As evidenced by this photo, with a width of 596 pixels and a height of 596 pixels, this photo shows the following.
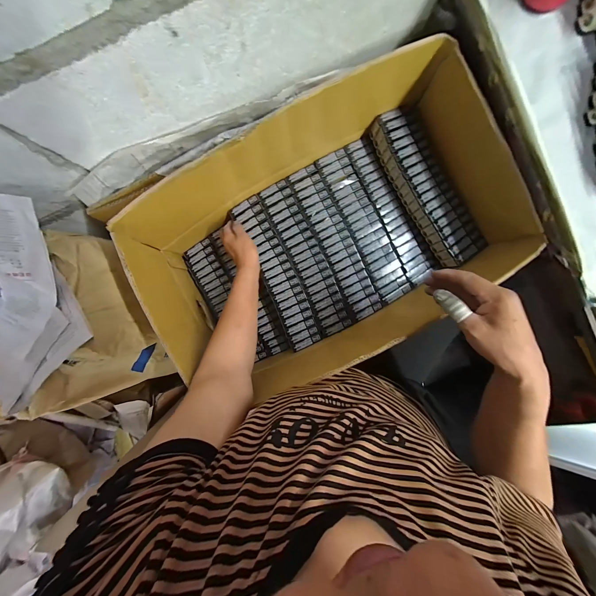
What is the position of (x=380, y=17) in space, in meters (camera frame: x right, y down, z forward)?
(0.120, -0.406, 0.363)

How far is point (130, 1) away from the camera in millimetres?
239

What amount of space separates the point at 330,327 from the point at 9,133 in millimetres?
568

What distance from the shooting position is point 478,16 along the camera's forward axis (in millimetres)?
336

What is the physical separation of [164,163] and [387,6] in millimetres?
412

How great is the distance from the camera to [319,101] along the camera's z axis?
0.384 meters

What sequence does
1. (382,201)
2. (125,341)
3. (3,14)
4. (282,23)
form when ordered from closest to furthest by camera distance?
(3,14), (282,23), (125,341), (382,201)

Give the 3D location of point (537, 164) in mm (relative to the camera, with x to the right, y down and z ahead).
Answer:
(330, -184, 345)

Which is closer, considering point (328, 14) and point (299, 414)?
point (299, 414)

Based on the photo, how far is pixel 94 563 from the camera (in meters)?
0.150

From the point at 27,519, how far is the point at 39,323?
45.1cm

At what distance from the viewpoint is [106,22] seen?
0.249 metres

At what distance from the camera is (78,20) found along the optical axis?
9.48 inches

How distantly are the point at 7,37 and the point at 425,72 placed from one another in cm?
52.8

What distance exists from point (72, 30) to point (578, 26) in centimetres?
59.9

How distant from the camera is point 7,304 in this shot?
1.327 feet

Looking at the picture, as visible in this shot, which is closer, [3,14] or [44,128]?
[3,14]

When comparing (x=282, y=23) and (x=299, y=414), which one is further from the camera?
(x=282, y=23)

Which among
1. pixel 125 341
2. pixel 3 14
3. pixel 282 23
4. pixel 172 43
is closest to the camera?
pixel 3 14

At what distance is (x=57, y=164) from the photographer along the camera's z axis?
376 mm

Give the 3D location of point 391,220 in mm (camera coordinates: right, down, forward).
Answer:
(206, -172, 553)

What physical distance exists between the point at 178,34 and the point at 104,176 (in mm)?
263

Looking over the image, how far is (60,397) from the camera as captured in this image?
0.445 meters
